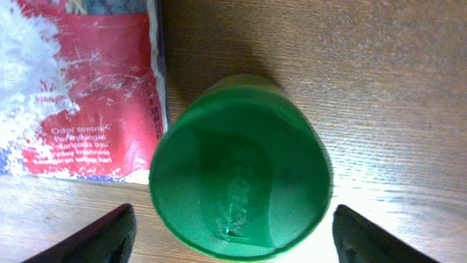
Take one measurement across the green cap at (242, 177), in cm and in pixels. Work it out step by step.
Physical size ≈ 6.1 cm
Edge pixels: (181, 116), (303, 238)
Size in pixels = √((303 − 181)² + (238 − 116)²) = 173 px
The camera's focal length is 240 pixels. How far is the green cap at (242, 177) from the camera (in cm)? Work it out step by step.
Depth = focal length × physical size ÷ size in pixels = 240 × 6.1 ÷ 173 = 8.5 cm
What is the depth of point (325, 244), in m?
0.192
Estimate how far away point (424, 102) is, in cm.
14.9
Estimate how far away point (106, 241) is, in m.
0.070
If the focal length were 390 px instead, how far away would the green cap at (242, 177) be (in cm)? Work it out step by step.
Depth = focal length × physical size ÷ size in pixels = 390 × 6.1 ÷ 173 = 13.8 cm
